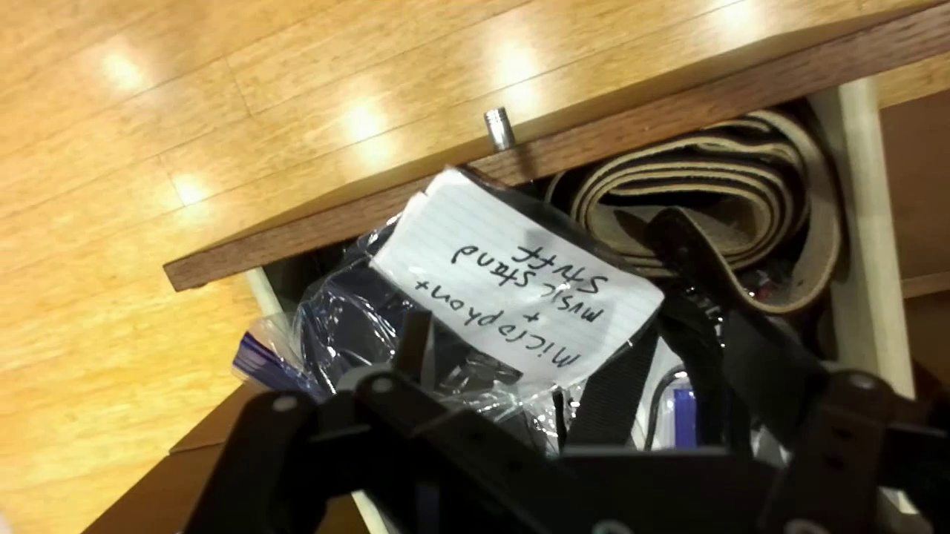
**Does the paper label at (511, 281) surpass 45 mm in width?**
yep

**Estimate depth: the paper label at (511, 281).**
approx. 240 mm

